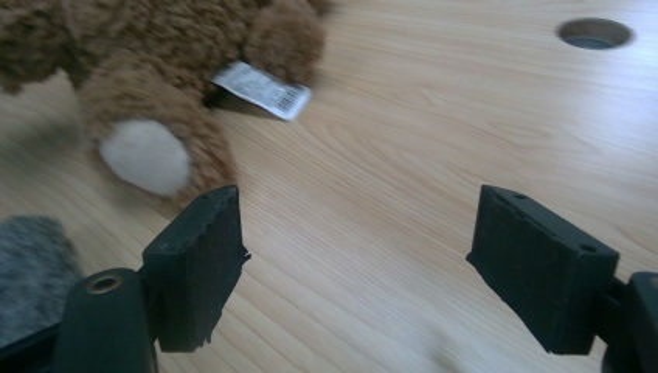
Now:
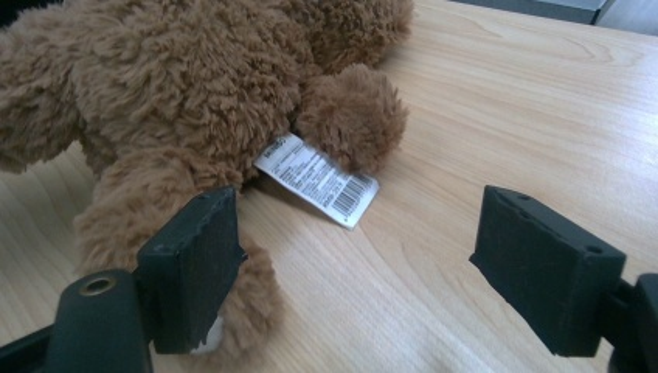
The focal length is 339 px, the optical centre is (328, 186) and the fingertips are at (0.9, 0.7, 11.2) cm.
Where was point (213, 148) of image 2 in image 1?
[177, 59]
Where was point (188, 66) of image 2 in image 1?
out of view
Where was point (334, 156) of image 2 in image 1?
[274, 71]
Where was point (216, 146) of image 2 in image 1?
[179, 57]
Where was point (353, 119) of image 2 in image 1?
[284, 36]
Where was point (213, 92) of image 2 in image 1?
[174, 14]
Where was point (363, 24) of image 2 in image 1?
out of view
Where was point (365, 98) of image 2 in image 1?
[291, 17]
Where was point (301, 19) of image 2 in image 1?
out of view
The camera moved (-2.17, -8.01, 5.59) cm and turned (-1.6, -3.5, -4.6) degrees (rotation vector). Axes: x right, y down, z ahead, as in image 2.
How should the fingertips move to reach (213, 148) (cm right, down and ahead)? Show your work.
In image 1: (177, 59)
Lens distortion: small
Corrected for the turn = (177, 59) rotated by (1.6, 3.5, 4.6) degrees = (210, 41)
Disparity in y = 41 − 148 = -107 px
Pixels from centre = 41 − 186 = -145 px
Depth = (focal length × move down − pixels from centre × move ahead) ÷ disparity = (339 × (-8.01) − (-145) × 5.59) ÷ (-107) = (-2715.39 − (-810.55)) ÷ (-107) = -1904.84 ÷ (-107) = 17.8 cm
Right of the camera = (x − centre x) × depth ÷ focal length = (213 − 328) × 17.8 ÷ 339 = -6.0 cm
Down from the camera = (y − centre y) × depth ÷ focal length = (148 − 186) × 17.8 ÷ 339 = -2.0 cm
From the fingertips = (right, down, depth) − fingertips = (-6.0, -2.0, 17.8) − (0.9, 0.7, 11.2) = (-6.9, -2.7, 6.6) cm
Is that point where the fingertips would close? no
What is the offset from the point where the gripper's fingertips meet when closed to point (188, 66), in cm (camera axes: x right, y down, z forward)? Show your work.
In image 1: out of view, so can't triangulate
Depth by eye ≈ 16.0 cm
Right of the camera = (x − centre x) × depth ÷ focal length = (188 − 328) × 16.0 ÷ 339 = -6.6 cm
Down from the camera = (y − centre y) × depth ÷ focal length = (66 − 186) × 16.0 ÷ 339 = -5.7 cm
From the fingertips = (right, down, depth) − fingertips = (-6.6, -5.7, 16.0) − (0.9, 0.7, 11.2) = (-7.5, -6.4, 4.8) cm
Is that point where the fingertips would close? no
